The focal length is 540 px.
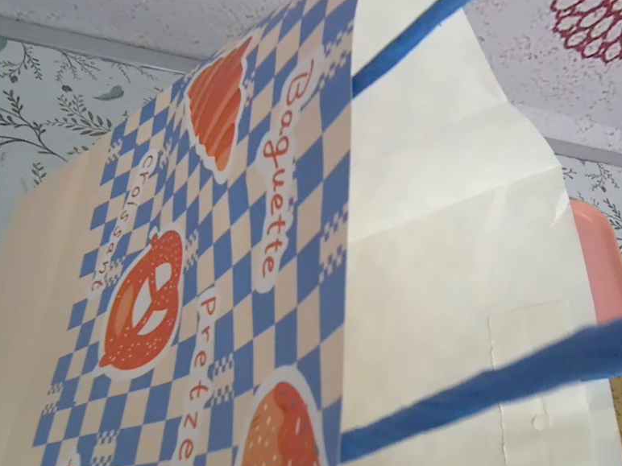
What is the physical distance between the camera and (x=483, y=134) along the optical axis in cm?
24.9

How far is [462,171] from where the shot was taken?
10.23 inches

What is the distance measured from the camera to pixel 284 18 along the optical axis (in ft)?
0.537

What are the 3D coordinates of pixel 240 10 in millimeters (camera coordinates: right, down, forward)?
(-68, -199, 553)

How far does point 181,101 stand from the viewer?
19.7cm

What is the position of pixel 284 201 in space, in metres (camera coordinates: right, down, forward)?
(-0.007, -0.006, 0.132)

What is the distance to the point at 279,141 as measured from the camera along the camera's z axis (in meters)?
0.143

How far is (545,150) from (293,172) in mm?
176

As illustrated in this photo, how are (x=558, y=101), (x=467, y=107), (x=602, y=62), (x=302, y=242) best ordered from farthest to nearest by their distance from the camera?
(x=558, y=101) → (x=602, y=62) → (x=467, y=107) → (x=302, y=242)

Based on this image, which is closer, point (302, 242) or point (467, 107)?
point (302, 242)

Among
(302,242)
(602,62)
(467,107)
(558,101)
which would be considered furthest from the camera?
(558,101)

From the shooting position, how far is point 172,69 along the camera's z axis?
1.844 ft

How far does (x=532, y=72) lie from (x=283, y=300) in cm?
57.1

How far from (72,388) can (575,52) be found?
1.924 feet

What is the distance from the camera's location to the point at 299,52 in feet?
0.492

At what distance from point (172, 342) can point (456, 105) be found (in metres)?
0.150

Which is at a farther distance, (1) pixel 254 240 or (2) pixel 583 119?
(2) pixel 583 119

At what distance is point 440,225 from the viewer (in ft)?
0.876

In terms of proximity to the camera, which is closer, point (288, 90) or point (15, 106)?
point (288, 90)

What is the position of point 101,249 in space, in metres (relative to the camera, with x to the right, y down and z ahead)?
(-0.077, 0.007, 0.202)

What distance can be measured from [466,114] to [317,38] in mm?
113

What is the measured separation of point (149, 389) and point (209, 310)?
0.097 feet

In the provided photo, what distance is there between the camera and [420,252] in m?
0.264
